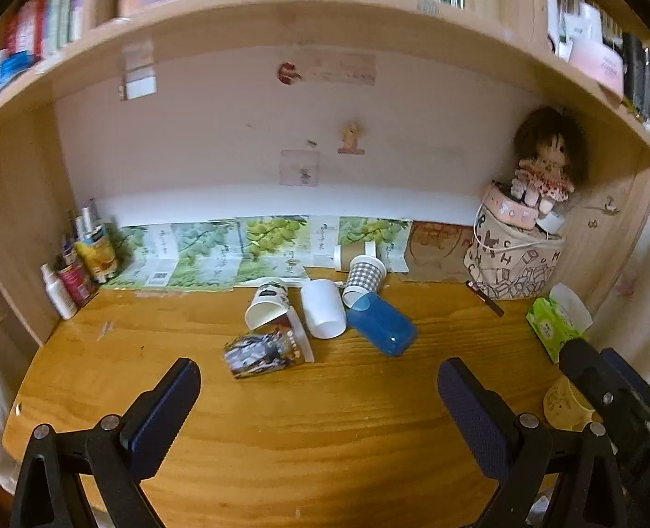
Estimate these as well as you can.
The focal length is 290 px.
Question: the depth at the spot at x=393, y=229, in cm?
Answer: Approx. 59.2cm.

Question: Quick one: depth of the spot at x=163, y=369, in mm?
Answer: Approx. 375mm.

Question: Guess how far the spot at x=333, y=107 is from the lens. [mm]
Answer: Approx. 443mm.

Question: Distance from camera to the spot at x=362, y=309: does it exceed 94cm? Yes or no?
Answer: No.

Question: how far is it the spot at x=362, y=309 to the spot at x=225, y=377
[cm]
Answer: Approx. 23.5cm.

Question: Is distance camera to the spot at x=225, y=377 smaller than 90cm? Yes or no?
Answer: Yes.

